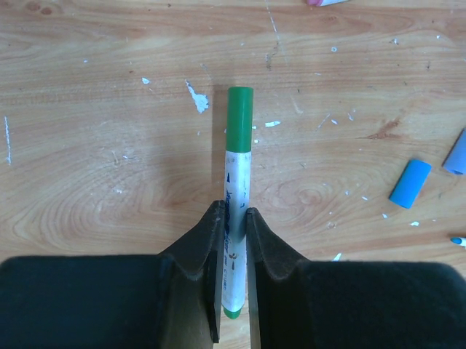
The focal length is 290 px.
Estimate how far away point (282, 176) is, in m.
0.167
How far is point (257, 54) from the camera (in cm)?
15.0
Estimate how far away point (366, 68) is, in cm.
16.5
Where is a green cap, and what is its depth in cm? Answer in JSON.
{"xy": [240, 96], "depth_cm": 13.2}
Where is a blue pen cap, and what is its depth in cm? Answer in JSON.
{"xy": [415, 174], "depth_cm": 17.6}
